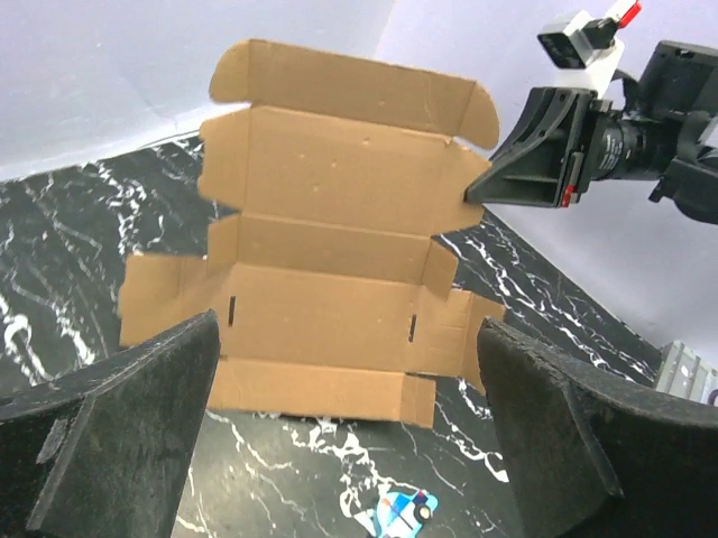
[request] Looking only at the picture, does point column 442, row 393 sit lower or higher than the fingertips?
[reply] Lower.
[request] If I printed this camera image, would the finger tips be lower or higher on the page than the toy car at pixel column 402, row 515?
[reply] Higher.
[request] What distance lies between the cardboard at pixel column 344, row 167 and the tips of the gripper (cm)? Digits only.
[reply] 22.9
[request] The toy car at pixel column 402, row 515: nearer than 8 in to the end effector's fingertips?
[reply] Nope.
